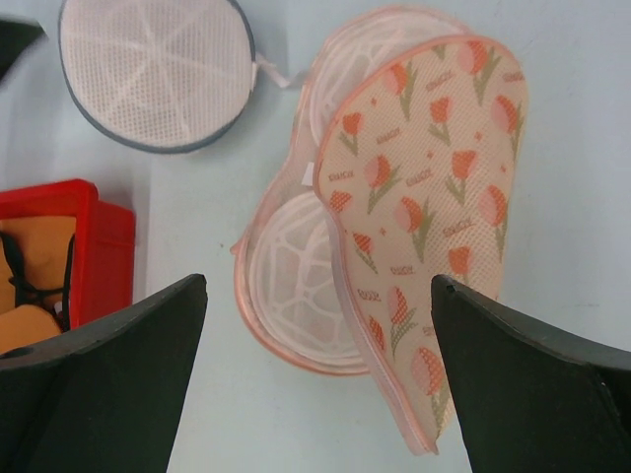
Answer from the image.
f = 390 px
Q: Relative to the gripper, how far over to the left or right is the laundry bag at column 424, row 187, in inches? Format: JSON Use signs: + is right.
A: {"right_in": 3.2}
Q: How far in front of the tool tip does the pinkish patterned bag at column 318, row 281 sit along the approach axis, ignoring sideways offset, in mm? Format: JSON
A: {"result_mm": 106}
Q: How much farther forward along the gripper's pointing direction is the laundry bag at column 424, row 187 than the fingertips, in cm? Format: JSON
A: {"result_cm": 13.8}
